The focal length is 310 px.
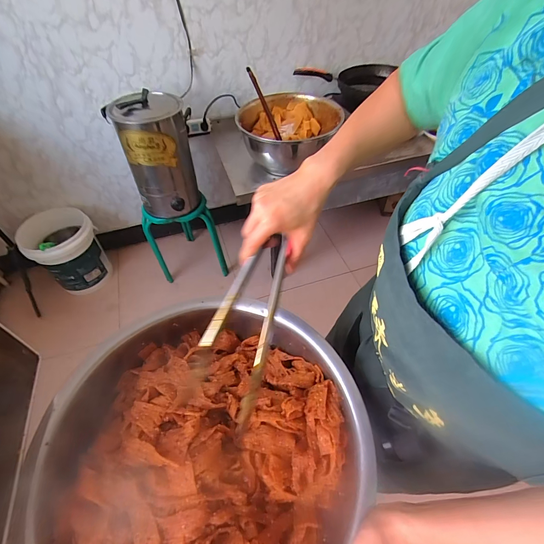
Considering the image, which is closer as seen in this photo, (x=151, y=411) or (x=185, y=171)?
(x=151, y=411)

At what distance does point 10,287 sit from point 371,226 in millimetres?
1992

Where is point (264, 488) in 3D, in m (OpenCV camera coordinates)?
(-0.011, 0.288, 0.406)

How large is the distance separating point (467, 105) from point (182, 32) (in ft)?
4.081

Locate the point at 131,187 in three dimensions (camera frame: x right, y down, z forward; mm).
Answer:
(-685, -412, 1494)

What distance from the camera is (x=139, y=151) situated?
3.399 feet

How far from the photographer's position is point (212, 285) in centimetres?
164.4

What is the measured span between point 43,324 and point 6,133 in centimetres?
80.2

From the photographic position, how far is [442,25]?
136.5 centimetres

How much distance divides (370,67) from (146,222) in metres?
1.166

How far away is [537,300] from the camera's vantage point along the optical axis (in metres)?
0.164

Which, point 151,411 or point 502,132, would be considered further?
point 151,411

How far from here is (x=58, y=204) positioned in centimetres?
146.4

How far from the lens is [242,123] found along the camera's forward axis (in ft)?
3.726

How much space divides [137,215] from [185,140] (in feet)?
2.289

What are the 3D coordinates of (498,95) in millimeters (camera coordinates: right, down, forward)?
(146, -114, 197)

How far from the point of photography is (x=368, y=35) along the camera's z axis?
4.124 ft

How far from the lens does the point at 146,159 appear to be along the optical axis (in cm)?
106.8

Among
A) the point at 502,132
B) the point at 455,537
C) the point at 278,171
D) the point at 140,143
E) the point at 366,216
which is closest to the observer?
the point at 502,132

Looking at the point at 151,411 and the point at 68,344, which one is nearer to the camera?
the point at 151,411

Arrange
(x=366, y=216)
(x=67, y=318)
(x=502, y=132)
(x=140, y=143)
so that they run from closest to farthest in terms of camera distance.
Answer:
1. (x=502, y=132)
2. (x=140, y=143)
3. (x=67, y=318)
4. (x=366, y=216)

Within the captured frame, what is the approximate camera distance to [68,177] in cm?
140.3

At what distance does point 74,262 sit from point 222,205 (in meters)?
0.817
